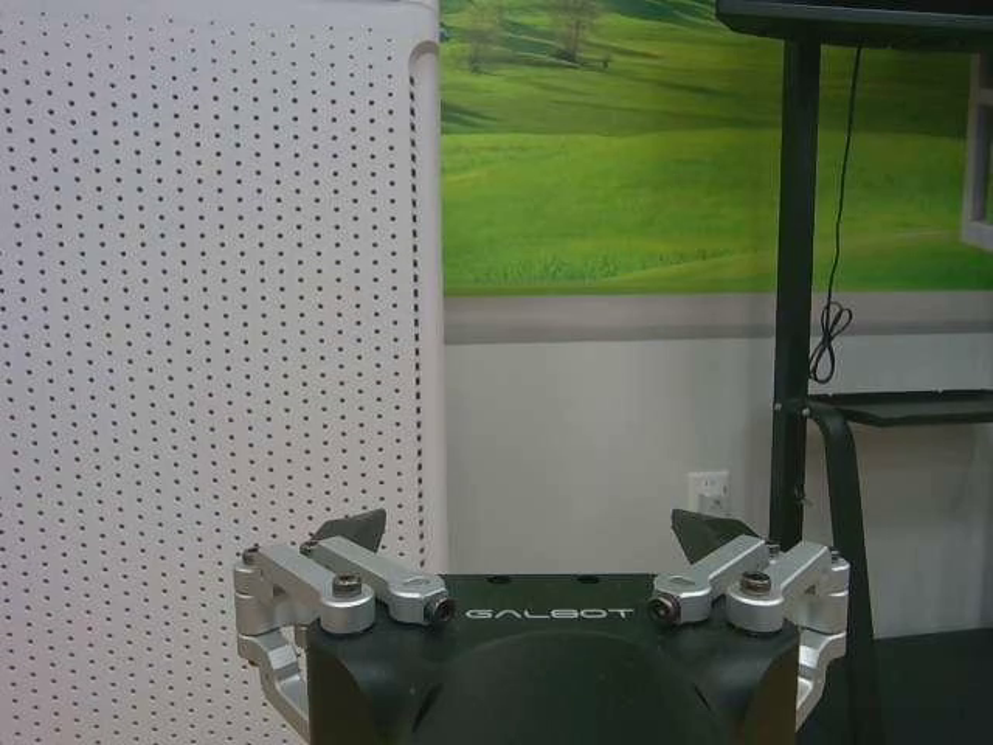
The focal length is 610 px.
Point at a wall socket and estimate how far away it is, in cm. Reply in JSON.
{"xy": [708, 485], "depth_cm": 118.3}
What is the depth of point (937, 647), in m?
1.194
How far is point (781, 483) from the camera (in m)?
1.067
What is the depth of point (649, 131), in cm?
111.8
